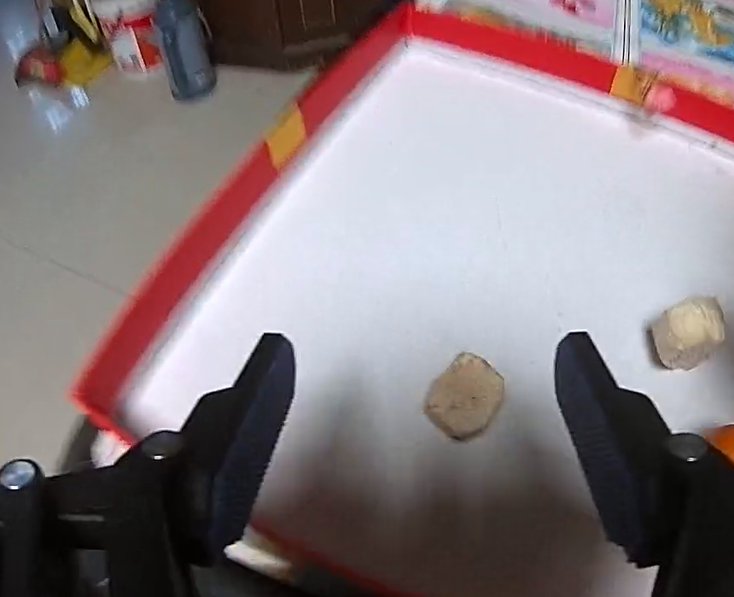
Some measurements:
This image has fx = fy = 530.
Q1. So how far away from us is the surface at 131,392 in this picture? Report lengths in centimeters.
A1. 16.7 cm

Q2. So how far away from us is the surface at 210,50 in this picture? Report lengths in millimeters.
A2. 1548 mm

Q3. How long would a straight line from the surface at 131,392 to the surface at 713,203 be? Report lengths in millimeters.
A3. 263 mm

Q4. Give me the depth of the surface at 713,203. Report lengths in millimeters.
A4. 211 mm

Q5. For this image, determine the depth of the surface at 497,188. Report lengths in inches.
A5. 8.5 in

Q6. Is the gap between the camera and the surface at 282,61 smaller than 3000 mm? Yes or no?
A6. yes

